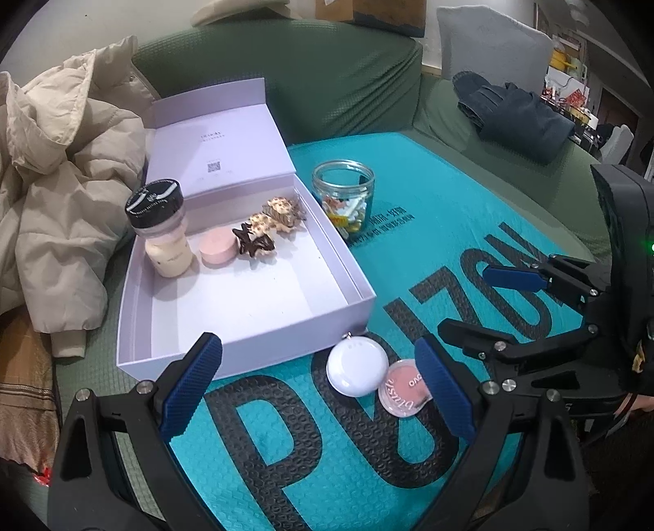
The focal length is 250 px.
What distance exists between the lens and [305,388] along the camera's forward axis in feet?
0.650

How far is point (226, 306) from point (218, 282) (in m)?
0.035

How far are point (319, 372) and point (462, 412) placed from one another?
6.30 inches

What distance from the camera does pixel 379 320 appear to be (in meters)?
0.246

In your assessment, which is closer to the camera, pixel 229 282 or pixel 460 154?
pixel 229 282

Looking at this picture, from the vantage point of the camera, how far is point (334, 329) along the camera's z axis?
0.201 m

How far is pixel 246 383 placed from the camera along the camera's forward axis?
197 mm

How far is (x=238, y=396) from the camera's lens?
0.189m

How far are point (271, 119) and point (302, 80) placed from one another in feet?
0.592

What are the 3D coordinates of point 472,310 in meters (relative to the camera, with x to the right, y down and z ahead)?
(0.178, 0.055, 0.250)

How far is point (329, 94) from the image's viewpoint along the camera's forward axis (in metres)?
0.515

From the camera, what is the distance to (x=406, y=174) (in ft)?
1.453

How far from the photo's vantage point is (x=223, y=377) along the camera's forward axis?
196mm

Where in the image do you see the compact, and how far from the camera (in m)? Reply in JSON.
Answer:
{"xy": [404, 388], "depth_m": 0.189}

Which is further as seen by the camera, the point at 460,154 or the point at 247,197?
the point at 460,154

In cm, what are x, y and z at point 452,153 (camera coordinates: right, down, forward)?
(37.7, -30.9, 59.1)

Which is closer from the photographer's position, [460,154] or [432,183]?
[432,183]

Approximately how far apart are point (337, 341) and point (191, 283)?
0.177 meters
